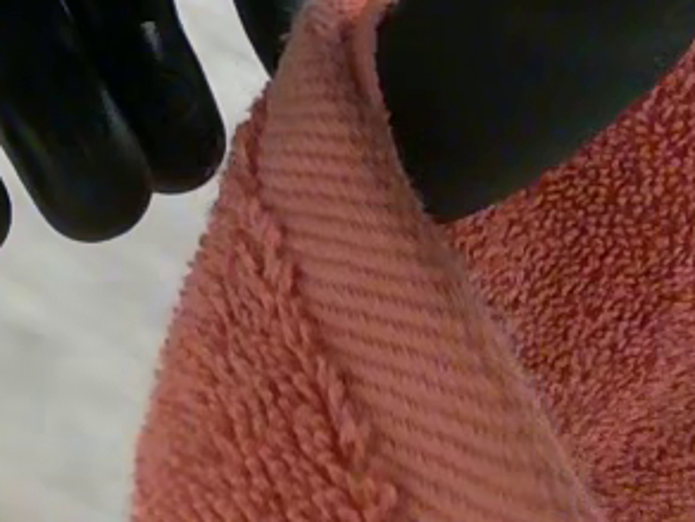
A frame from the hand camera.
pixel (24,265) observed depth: 653 mm.
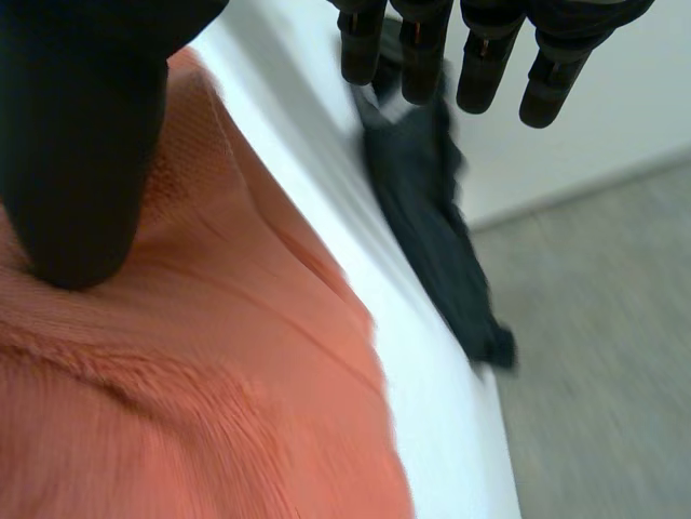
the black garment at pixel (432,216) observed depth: 545 mm.
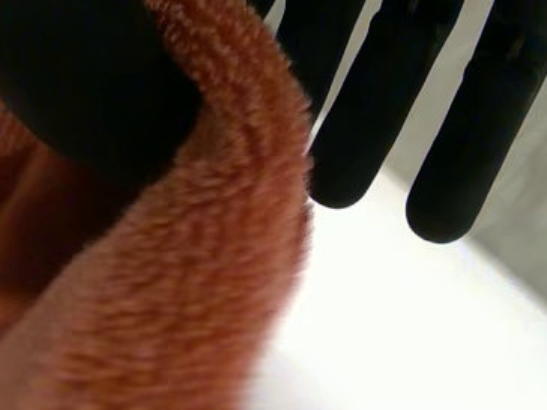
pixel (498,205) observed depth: 660 mm.
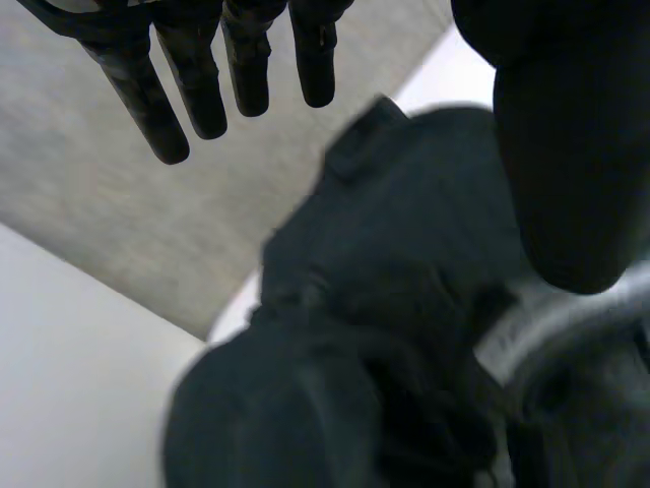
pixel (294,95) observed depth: 520 mm.
